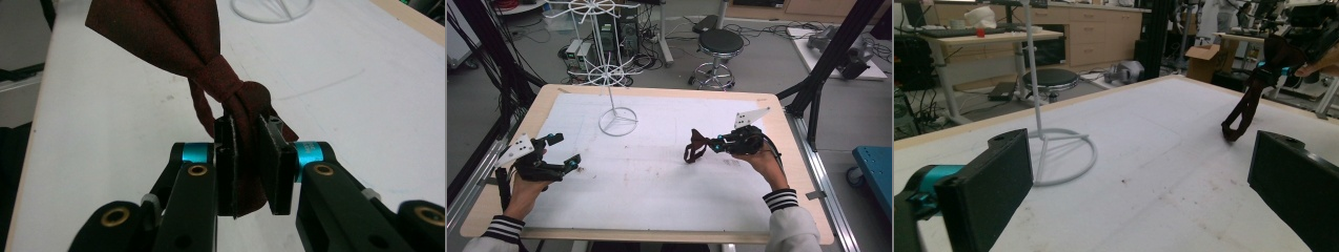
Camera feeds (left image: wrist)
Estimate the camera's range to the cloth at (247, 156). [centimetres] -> about 9.6 centimetres
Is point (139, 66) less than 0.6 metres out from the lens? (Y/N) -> Y
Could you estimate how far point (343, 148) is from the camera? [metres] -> about 0.216 metres
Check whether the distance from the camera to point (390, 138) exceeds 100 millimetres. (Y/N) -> Y
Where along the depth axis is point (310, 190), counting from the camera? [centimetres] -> about 6.4 centimetres
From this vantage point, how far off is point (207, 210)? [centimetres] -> about 5.2 centimetres
